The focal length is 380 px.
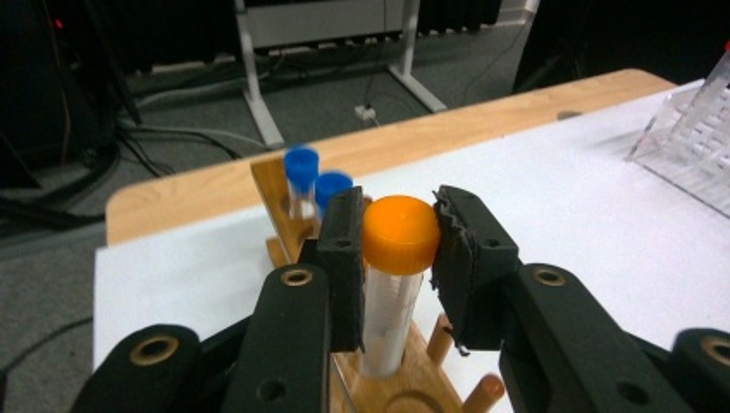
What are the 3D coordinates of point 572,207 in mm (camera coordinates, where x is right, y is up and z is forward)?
(189, 0, 340)

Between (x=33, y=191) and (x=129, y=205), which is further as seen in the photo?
(x=33, y=191)

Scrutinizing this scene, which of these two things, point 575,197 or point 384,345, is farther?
point 575,197

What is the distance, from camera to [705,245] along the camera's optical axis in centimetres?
31.3

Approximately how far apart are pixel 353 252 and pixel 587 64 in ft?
5.568

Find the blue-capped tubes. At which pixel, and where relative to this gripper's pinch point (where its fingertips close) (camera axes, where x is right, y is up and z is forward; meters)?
(302, 167), offset (-0.039, 0.026, 0.060)

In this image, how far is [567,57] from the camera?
142.0 centimetres

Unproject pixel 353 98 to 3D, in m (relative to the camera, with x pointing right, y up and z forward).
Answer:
(-0.053, 0.503, 1.737)

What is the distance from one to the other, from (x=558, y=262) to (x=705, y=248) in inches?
5.28

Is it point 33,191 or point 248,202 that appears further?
point 33,191

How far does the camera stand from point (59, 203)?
3.790ft

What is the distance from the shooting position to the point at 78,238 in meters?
1.086

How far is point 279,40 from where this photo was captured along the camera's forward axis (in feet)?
5.143

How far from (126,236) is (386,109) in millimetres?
1468

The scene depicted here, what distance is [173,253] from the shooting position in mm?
282

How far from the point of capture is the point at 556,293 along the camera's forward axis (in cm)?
6.6

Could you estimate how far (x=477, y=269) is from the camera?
74 mm

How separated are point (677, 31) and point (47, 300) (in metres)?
1.858
